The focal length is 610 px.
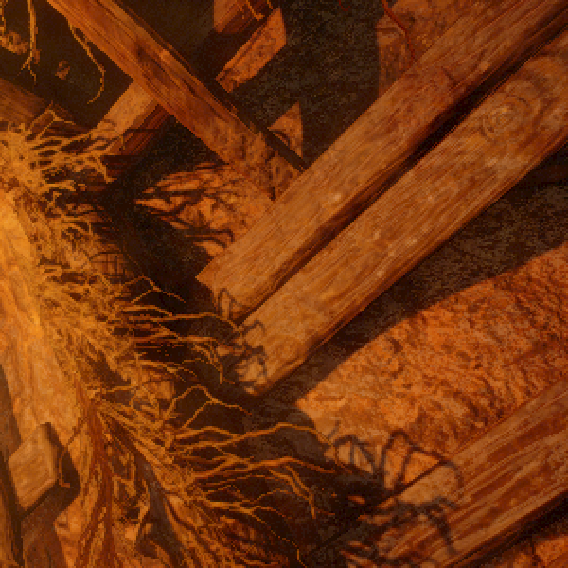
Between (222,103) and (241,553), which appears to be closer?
(241,553)

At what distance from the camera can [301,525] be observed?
2.10 metres

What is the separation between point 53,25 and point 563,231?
190 cm

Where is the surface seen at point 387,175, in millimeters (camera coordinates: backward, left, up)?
(-2000, -319, 357)

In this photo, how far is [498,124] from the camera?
1.83m

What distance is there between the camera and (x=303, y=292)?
2050 mm

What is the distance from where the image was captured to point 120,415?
5.72 ft

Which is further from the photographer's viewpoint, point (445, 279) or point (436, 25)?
point (436, 25)

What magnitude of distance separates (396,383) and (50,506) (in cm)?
166

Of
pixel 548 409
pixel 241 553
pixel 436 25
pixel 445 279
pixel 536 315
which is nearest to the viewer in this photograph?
pixel 241 553

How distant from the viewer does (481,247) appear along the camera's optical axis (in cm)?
211

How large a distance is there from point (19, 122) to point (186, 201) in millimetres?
760

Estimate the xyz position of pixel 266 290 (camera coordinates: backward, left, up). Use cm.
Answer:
(-213, 7, -2)

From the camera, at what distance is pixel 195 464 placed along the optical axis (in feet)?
5.86

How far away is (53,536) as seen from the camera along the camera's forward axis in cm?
262

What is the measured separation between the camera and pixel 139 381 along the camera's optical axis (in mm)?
1902

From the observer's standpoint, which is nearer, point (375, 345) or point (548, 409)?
point (548, 409)

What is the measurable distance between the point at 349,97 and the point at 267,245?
0.84 meters

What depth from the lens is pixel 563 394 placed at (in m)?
1.66

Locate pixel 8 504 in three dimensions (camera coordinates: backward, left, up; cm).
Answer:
(-242, 114, -90)

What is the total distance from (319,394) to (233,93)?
1426 millimetres

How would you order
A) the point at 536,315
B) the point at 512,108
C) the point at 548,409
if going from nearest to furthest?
the point at 548,409 < the point at 512,108 < the point at 536,315

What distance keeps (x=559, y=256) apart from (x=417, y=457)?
0.76 meters
